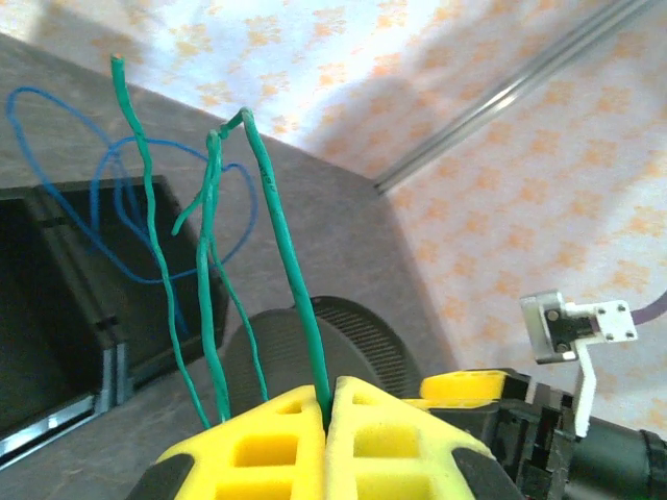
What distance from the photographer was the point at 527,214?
0.795 meters

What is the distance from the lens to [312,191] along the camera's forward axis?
0.755 m

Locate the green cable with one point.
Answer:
(287,260)

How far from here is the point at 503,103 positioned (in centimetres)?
82.7

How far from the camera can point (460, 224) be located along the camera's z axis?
34.73 inches

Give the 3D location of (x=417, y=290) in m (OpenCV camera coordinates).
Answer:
(0.188, 0.083, 0.865)

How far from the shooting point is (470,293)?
0.856m

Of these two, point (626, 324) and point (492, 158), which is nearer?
point (626, 324)

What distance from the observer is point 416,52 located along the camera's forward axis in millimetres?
674

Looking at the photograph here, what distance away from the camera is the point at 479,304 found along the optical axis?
33.09 inches

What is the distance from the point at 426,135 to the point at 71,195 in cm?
74.0

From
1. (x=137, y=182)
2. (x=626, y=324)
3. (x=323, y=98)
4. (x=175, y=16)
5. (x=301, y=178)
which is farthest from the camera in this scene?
(x=301, y=178)

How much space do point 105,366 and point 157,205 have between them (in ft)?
0.560

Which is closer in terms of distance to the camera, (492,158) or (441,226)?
(492,158)

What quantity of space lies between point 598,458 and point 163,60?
611mm

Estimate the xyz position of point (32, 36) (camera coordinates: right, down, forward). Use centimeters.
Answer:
(-33.8, -24.5, 46.5)

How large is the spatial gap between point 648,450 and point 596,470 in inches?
1.23

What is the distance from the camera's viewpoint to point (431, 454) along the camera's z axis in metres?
0.063
